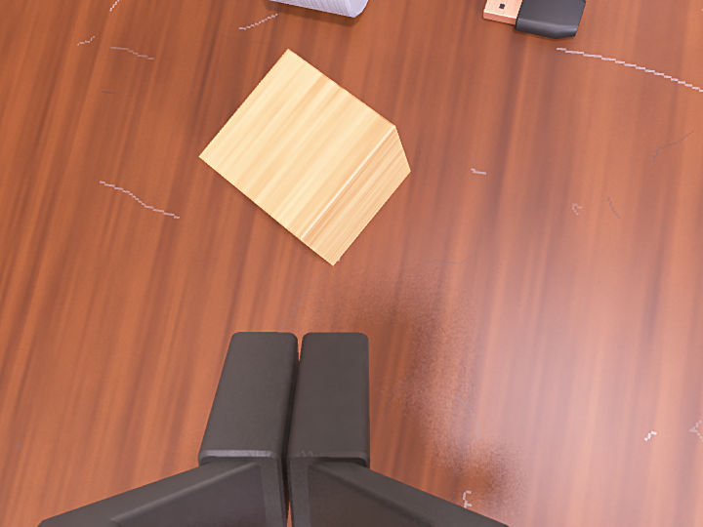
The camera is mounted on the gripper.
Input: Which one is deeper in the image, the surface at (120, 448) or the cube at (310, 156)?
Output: That's the surface at (120, 448).
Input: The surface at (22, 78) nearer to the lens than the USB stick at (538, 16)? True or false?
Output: false
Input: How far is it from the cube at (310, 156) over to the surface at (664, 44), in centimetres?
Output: About 12.9 centimetres.
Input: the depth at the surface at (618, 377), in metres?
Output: 0.207 metres.
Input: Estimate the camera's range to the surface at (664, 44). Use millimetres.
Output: It's about 222 millimetres away.
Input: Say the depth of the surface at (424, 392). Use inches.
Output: Around 8.6 inches.
